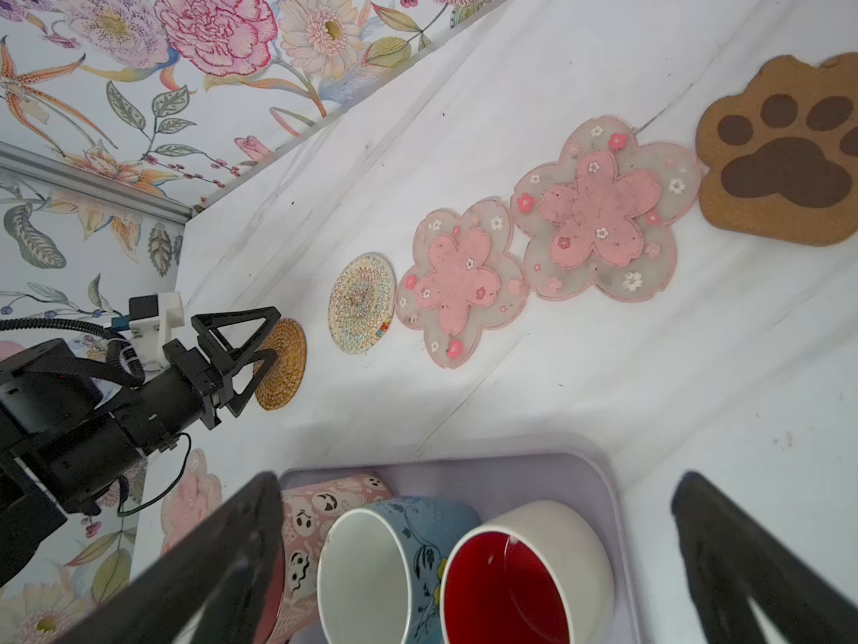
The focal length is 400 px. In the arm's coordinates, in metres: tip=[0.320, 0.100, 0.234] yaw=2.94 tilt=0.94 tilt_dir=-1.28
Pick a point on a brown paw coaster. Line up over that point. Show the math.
Brown paw coaster: pixel (799, 142)
Where the gripper would land: (645, 441)
Offset right in the image ≈ 0.120 m
Offset up in the image ≈ 0.172 m
Image right, in the arm's axes = (cos(yaw), sin(yaw)) = (cos(2.94), sin(2.94)) = (-0.980, 0.200)
Image up, in the arm's axes = (-sin(yaw), cos(yaw)) = (-0.200, -0.980)
Move = offset right × image right + offset up × image up = 0.120 × (-0.980, 0.200) + 0.172 × (-0.200, -0.980) = (-0.152, -0.145) m
Goal = tip + move = (0.320, 0.100) + (-0.152, -0.145) = (0.168, -0.045) m
Distance to move = √((-0.152)² + (-0.145)²) = 0.210 m
Lined up to begin with (within 0.02 m)? 0.210 ≥ 0.02, so no
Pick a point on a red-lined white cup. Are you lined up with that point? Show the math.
Red-lined white cup: pixel (526, 583)
Where the gripper would land: (645, 441)
Offset right in the image ≈ -0.090 m
Offset up in the image ≈ -0.089 m
Image right, in the arm's axes = (cos(yaw), sin(yaw)) = (cos(2.94), sin(2.94)) = (-0.980, 0.200)
Image up, in the arm's axes = (-sin(yaw), cos(yaw)) = (-0.200, -0.980)
Move = offset right × image right + offset up × image up = -0.090 × (-0.980, 0.200) + (-0.089) × (-0.200, -0.980) = (0.106, 0.069) m
Goal = tip + move = (0.320, 0.100) + (0.106, 0.069) = (0.426, 0.169) m
Distance to move = √(0.106² + 0.069²) = 0.126 m
Lined up (within 0.02 m)? 0.126 ≥ 0.02, so no
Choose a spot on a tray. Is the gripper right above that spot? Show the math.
Tray: pixel (494, 484)
Where the gripper would land: (645, 441)
Offset right in the image ≈ -0.117 m
Offset up in the image ≈ -0.033 m
Image right, in the arm's axes = (cos(yaw), sin(yaw)) = (cos(2.94), sin(2.94)) = (-0.980, 0.200)
Image up, in the arm's axes = (-sin(yaw), cos(yaw)) = (-0.200, -0.980)
Move = offset right × image right + offset up × image up = -0.117 × (-0.980, 0.200) + (-0.033) × (-0.200, -0.980) = (0.121, 0.009) m
Goal = tip + move = (0.320, 0.100) + (0.121, 0.009) = (0.441, 0.109) m
Distance to move = √(0.121² + 0.009²) = 0.121 m
Lined up (within 0.02 m)? 0.121 ≥ 0.02, so no
